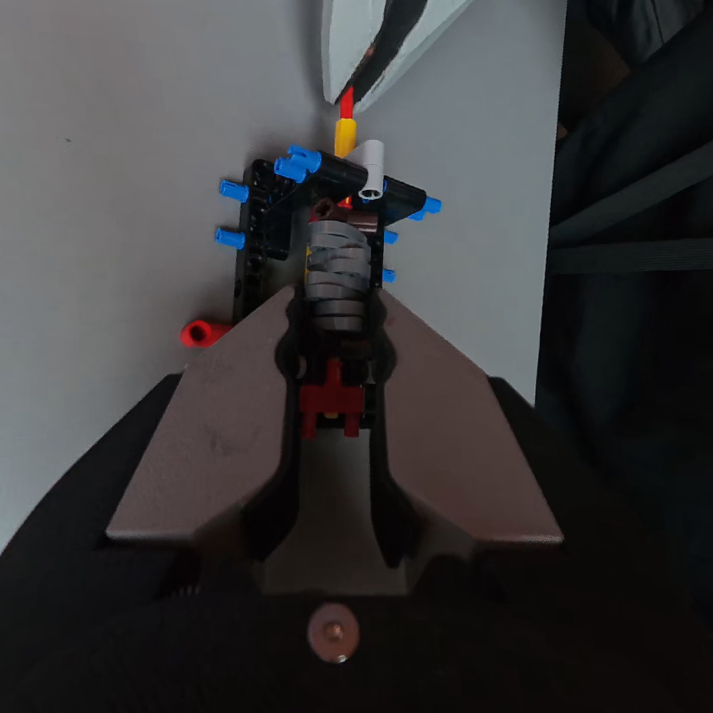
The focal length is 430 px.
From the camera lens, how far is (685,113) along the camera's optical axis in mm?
240

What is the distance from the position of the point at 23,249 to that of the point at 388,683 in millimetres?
122

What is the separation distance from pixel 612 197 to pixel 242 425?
0.26m

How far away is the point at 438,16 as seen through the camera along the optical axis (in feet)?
0.43

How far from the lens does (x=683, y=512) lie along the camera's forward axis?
221 millimetres

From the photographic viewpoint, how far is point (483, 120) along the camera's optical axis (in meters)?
0.23

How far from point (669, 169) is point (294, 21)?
0.21 metres

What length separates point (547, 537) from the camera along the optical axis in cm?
6.7

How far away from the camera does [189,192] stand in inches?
5.17

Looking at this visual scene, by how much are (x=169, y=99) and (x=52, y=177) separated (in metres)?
0.04

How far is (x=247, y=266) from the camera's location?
134 mm

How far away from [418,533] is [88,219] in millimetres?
115

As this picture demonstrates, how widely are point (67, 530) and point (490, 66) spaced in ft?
0.91

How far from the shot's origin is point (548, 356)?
0.27 metres

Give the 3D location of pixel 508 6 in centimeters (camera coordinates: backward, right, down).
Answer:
(-24.5, 8.9, -20.7)

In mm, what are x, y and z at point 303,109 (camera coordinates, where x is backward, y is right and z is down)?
(-158, -20, -95)

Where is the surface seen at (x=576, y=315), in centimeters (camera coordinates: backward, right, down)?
(-26.1, 13.0, -2.6)

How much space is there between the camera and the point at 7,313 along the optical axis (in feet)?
0.34
